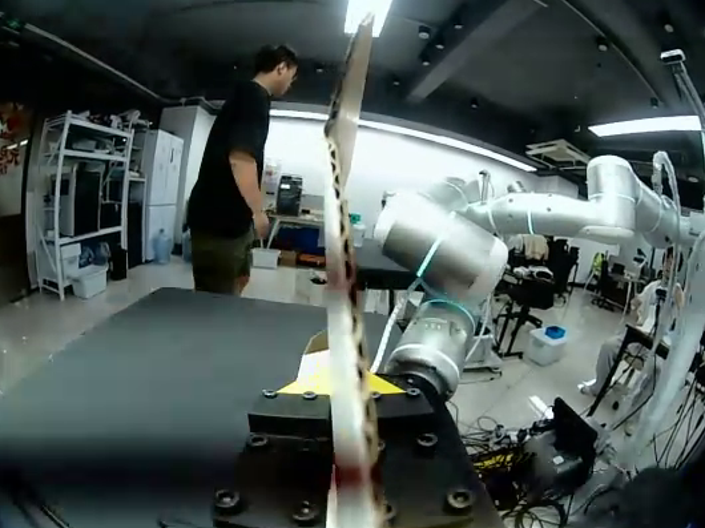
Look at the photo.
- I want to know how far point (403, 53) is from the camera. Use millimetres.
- Maybe 3068 mm.
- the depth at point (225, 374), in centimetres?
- About 38.9 cm.
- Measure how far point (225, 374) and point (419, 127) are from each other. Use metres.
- Close to 5.150 m.
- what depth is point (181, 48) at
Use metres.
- I'd estimate 2.610 m.
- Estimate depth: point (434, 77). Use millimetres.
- The camera is 3115 mm from point (434, 77).
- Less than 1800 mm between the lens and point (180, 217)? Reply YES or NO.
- NO
